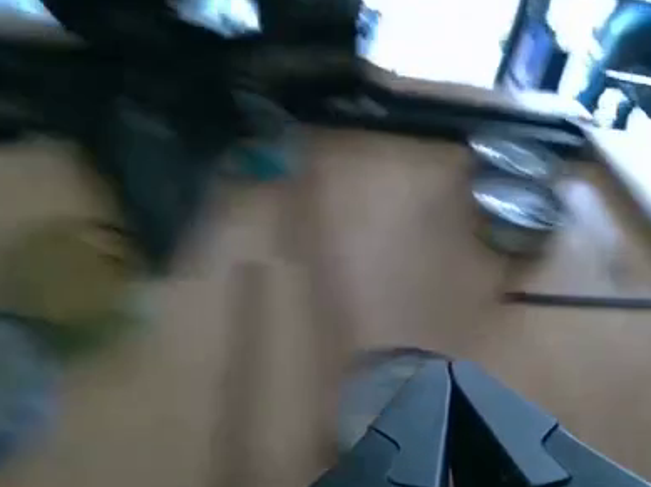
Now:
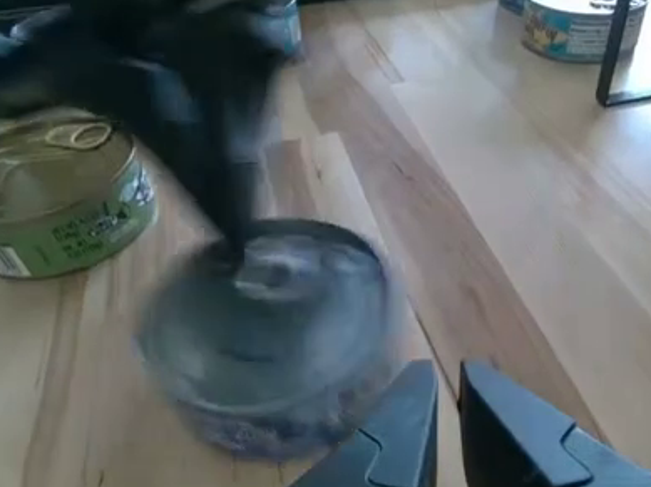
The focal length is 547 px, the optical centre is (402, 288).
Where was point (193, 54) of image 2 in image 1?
moved
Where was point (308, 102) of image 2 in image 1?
[282, 233]
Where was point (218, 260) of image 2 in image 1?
moved
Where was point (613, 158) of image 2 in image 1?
[493, 354]
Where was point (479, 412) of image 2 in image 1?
on the gripper
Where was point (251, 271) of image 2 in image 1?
moved
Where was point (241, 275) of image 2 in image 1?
moved
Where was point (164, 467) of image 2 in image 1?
out of view
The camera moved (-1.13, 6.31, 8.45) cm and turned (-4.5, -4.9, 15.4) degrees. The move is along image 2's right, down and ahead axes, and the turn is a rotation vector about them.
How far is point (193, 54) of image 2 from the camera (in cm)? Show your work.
Same point in image 1: it moved, so can't triangulate
Depth ≈ 16.9 cm
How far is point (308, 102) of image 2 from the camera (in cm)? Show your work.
Same point in image 1: (282, 233)
Lens distortion: small
Corrected for the turn = (282, 233) rotated by (4.5, 4.9, -15.4) degrees = (313, 218)
Shift in y = 218 − 102 = 116 px
Pixels from centre = 218 − 288 = -70 px
Depth = (focal length × move down − pixels from centre × move ahead) / shift = (547 × 6.31 − (-70) × 8.45) / 116 = (3451.57 − (-591.5)) / 116 = 4043.07 / 116 = 34.9 cm
